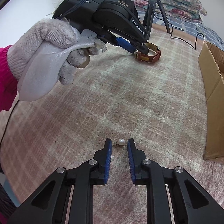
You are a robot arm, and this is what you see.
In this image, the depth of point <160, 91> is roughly 15.1 cm.
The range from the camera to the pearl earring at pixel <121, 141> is 12.4 cm.
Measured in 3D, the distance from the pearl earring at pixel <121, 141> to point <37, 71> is 13.1 cm.
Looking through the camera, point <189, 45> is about 22.4 cm away.
